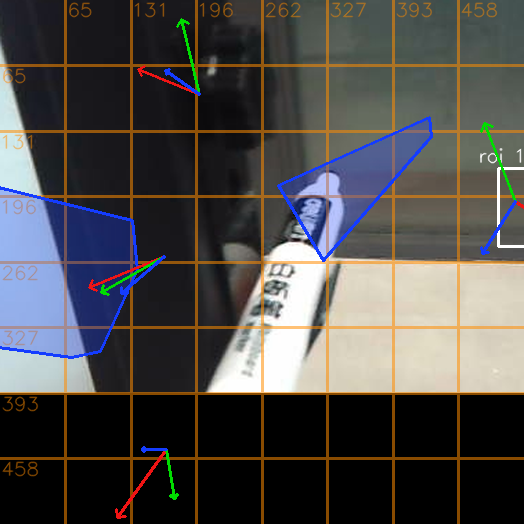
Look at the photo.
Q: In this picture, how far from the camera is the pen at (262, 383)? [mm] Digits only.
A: 113
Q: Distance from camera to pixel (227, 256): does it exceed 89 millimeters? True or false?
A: True
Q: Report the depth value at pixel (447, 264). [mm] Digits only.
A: 1830
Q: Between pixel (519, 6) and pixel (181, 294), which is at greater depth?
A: pixel (519, 6)
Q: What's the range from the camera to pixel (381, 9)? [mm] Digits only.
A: 1655
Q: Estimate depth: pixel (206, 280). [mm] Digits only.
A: 128
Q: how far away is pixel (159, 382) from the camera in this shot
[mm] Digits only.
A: 138
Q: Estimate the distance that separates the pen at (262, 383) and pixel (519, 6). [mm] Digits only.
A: 1719
